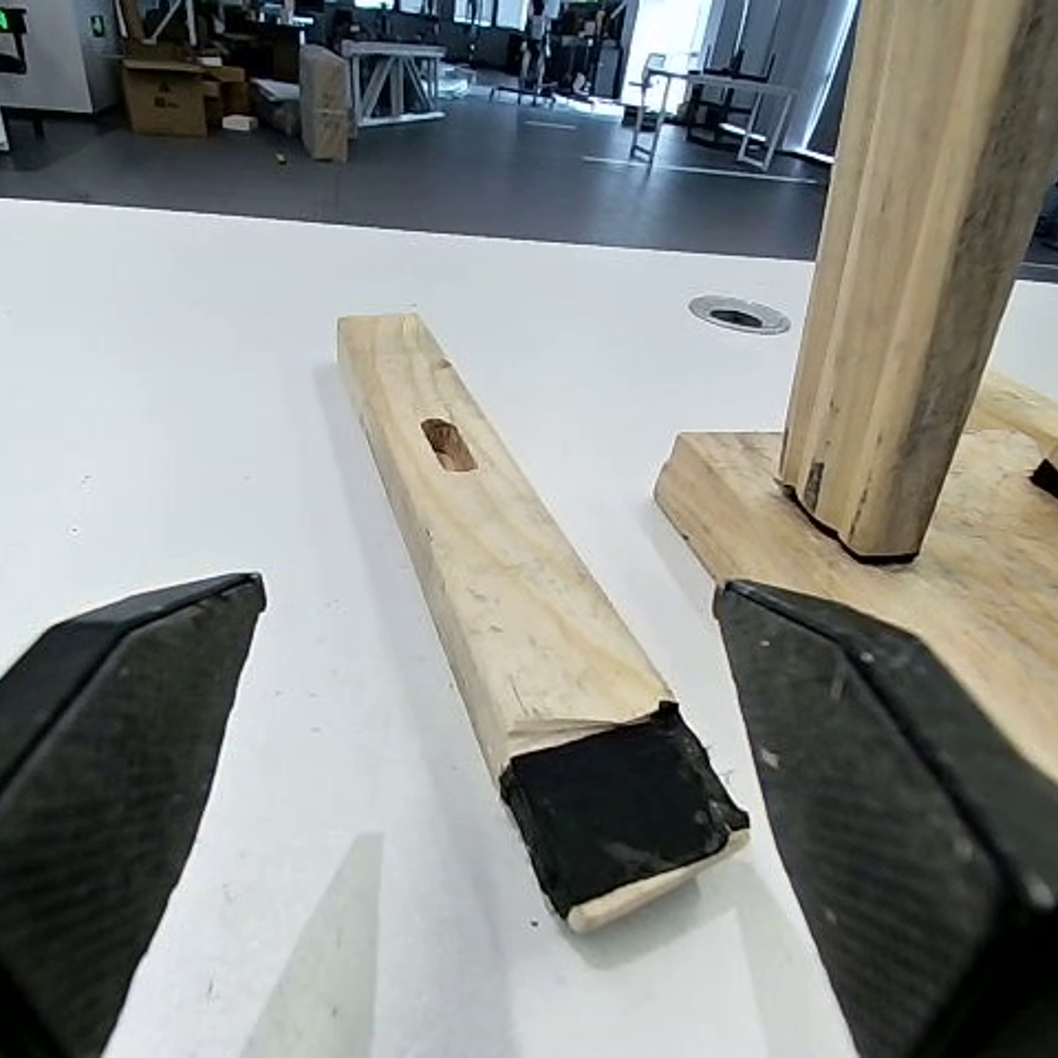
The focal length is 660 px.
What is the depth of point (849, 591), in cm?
16.2
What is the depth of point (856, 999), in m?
0.064
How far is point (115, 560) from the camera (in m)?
0.173
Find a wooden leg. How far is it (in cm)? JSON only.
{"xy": [962, 87], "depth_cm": 11.9}
